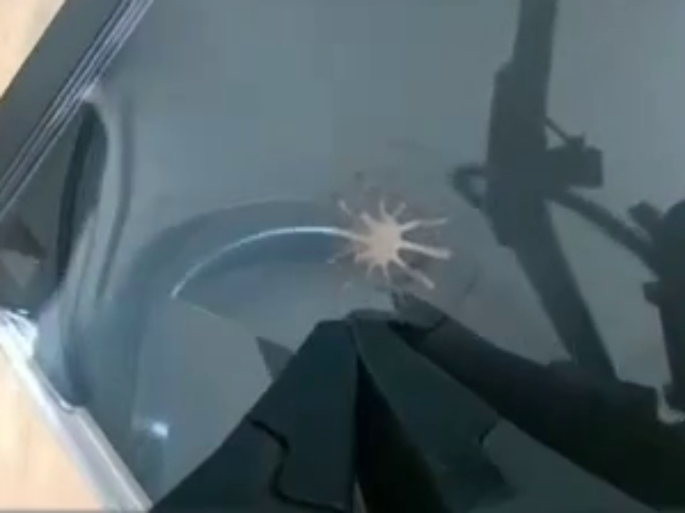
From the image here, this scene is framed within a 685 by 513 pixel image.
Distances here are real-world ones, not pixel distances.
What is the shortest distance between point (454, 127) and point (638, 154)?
2.8cm

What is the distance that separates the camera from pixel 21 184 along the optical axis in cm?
15.2

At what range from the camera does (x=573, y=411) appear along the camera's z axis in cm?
12.0

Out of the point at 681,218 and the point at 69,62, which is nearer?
the point at 681,218

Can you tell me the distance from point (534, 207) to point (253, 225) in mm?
50

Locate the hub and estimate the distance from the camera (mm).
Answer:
[379,246], 130 mm

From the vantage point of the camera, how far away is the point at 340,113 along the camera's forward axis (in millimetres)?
131

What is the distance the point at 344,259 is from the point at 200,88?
0.044 metres

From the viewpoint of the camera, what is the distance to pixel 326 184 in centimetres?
13.3

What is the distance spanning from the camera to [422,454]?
0.218 ft

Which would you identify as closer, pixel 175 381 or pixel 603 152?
pixel 603 152

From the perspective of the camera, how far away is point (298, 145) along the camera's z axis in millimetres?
134

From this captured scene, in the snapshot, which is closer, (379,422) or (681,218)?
(379,422)

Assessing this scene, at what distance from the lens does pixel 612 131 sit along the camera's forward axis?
0.116 meters

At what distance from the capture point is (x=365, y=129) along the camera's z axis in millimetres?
130

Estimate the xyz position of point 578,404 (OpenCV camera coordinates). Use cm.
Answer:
(3.7, 2.3, 12.0)

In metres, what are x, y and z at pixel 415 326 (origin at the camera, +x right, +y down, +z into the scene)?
(0.012, 0.012, 0.129)

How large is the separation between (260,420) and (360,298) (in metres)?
0.062
